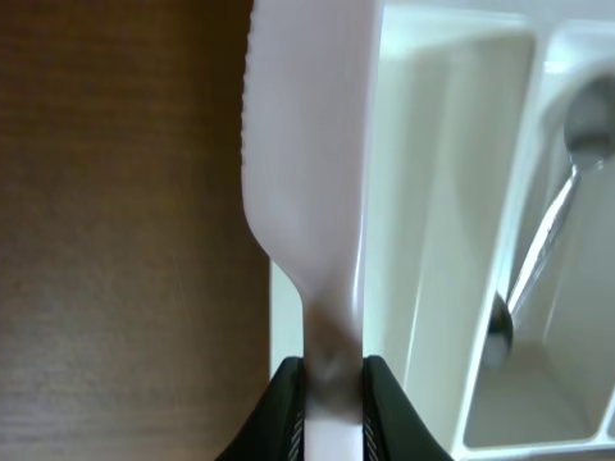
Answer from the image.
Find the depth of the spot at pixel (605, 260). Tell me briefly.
Looks like 190 mm.
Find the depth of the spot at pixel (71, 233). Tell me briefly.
Looks like 202 mm.
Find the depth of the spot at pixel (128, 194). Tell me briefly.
Looks like 197 mm.
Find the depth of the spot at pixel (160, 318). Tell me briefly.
Looks like 222 mm.
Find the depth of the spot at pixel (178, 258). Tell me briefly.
Looks like 210 mm.
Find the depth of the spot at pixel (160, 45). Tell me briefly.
Looks like 176 mm.
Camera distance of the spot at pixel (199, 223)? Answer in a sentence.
The depth is 204 mm.
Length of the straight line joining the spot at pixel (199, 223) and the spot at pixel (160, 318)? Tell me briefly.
About 57 mm, straight-line.
